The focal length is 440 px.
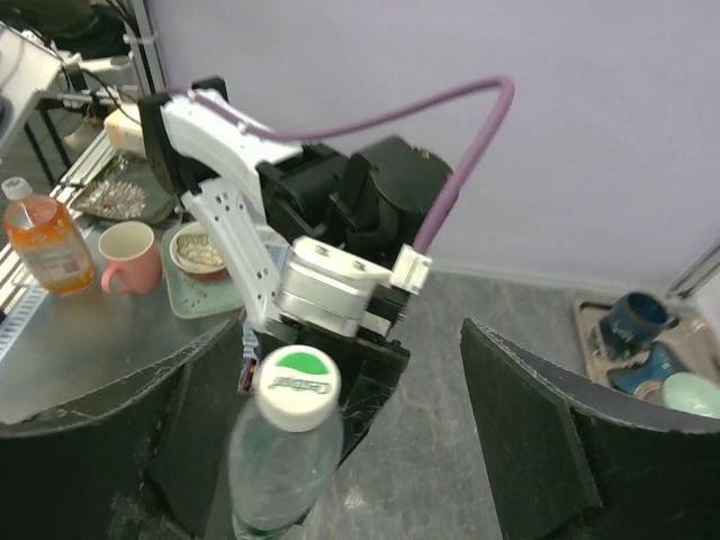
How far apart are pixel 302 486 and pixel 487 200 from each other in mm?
685

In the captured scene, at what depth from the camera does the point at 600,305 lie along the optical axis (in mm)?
827

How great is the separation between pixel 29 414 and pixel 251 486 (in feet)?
1.888

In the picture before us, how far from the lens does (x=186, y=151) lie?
1.490ft

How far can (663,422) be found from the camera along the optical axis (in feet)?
0.218

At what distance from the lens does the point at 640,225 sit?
31.55 inches

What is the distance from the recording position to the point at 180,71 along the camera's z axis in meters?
0.666

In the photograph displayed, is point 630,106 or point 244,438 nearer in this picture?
point 244,438

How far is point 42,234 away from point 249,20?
0.429 meters

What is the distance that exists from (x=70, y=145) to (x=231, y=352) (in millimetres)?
1780

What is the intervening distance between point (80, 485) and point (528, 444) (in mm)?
81

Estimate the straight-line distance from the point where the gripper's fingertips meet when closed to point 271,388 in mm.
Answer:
47

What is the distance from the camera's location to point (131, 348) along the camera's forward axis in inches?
26.93

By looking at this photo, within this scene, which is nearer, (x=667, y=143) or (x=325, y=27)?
(x=325, y=27)

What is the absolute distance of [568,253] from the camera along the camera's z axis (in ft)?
2.866

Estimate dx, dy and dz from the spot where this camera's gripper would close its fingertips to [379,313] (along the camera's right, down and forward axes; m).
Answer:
(0.012, -0.001, 0.058)

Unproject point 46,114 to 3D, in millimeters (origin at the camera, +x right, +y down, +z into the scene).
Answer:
(-1025, -516, 1433)

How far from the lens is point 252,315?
1.863 ft

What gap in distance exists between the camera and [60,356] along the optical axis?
2.182 ft

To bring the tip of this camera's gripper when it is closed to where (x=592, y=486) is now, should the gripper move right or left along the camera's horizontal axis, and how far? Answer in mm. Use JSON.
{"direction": "right", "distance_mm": 38}

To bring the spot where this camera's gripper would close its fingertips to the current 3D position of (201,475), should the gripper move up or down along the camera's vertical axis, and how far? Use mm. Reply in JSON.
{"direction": "down", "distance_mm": 30}

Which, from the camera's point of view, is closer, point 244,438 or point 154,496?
point 154,496

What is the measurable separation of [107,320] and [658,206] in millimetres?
959

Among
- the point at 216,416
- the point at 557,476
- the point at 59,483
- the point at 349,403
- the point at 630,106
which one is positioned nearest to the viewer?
the point at 59,483

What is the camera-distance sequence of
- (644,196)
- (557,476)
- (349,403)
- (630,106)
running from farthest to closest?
1. (644,196)
2. (630,106)
3. (349,403)
4. (557,476)

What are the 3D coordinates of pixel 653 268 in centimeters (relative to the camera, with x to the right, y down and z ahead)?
(59.8, -0.5, 88.2)

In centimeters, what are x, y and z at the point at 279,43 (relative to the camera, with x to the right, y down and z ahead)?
(-11.1, -32.3, 62.0)
